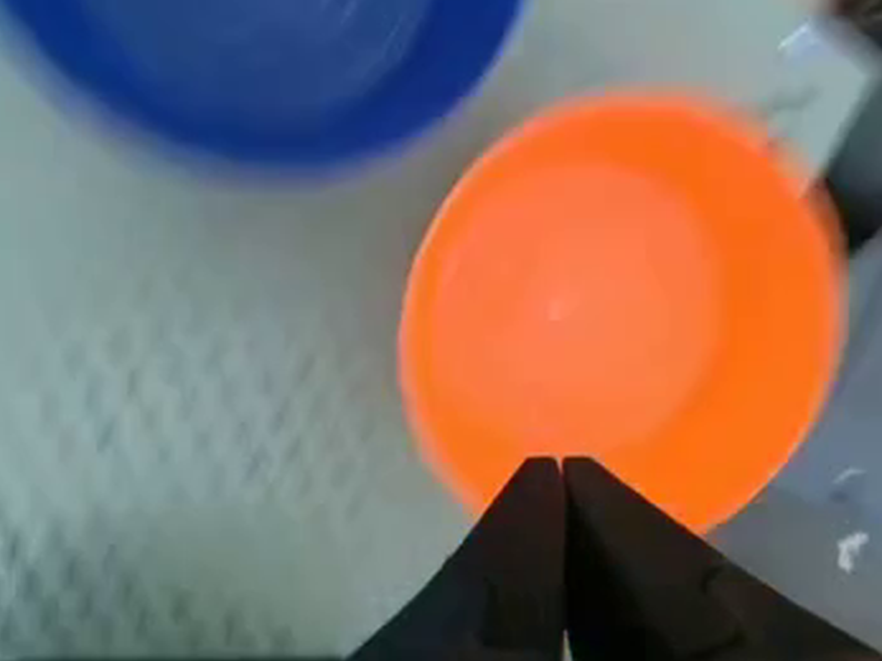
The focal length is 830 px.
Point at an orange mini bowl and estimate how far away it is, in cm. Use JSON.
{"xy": [621, 329], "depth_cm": 24.8}
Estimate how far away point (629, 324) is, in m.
0.249
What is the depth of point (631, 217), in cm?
23.8
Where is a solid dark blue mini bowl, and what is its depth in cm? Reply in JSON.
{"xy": [275, 24], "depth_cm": 21.0}
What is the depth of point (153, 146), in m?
0.173
